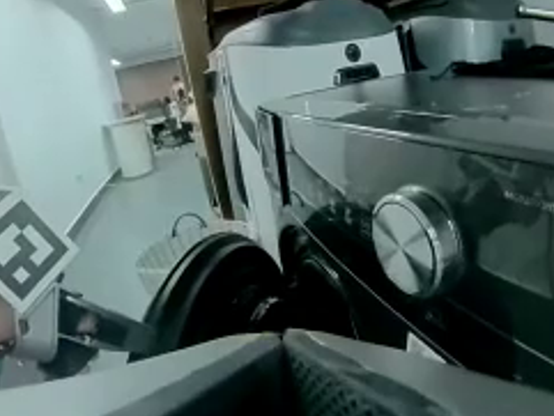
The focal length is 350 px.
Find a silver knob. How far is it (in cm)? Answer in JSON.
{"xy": [417, 237], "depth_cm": 18.4}
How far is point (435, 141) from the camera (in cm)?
18.4
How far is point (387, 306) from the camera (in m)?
0.258
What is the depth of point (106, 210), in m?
2.909
